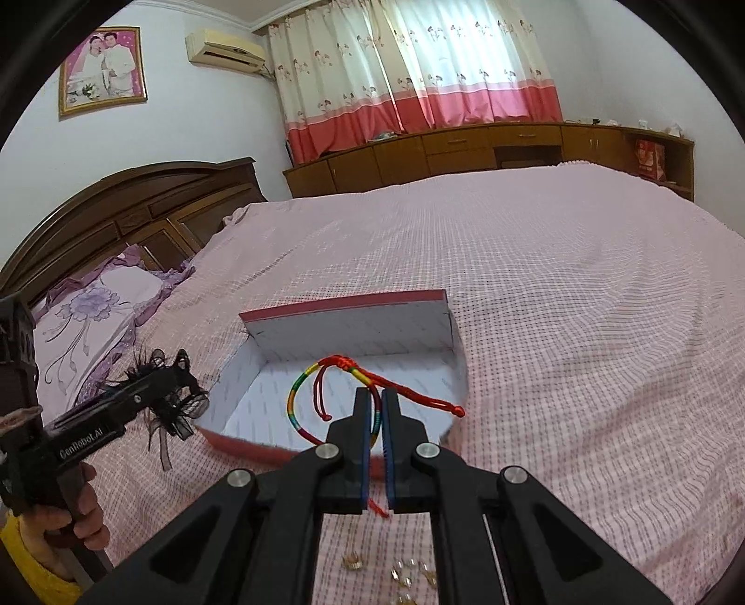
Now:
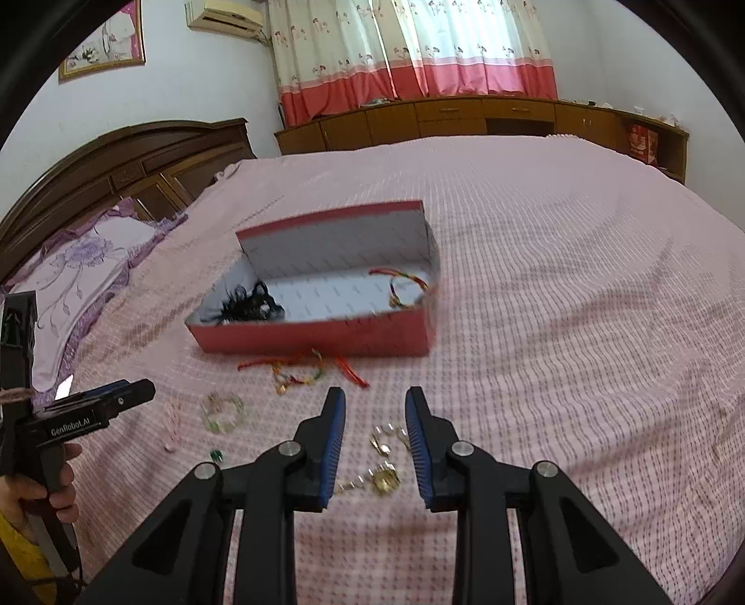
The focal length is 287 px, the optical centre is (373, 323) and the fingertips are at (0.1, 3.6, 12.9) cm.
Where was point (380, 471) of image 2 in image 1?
[402, 602]
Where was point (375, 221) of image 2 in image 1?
[392, 310]
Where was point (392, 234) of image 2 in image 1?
[411, 323]
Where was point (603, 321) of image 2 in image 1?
[637, 422]
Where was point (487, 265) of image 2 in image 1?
[516, 358]
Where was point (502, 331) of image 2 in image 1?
[532, 448]
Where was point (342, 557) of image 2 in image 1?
out of view
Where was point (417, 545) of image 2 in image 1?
out of view
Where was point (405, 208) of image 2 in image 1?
[426, 298]
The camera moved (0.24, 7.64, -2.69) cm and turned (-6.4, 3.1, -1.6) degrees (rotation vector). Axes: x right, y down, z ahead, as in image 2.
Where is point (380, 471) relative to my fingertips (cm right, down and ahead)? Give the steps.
Match in image 1: (402, 602)
Lens distortion: too large to triangulate
Depth by eye ≈ 16.9 cm
Right of the camera ≈ 0.5 cm
Down from the camera ≈ 9.7 cm
From the fingertips = (right, down, depth) − fingertips = (0.5, 9.7, 16.9) − (0.1, 3.6, 12.9) = (0.4, 6.1, 4.0) cm
Is that point where the fingertips would close? no
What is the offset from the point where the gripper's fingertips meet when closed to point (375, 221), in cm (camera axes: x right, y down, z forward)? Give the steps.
Match in image 1: (392, 310)
Lens distortion: too large to triangulate
Depth by eye ≈ 33.0 cm
Right of the camera ≈ 0.2 cm
Down from the camera ≈ -12.3 cm
From the fingertips = (right, down, depth) − fingertips = (0.2, -12.3, 33.0) − (0.1, 3.6, 12.9) = (0.1, -15.9, 20.1) cm
Is that point where the fingertips would close? no
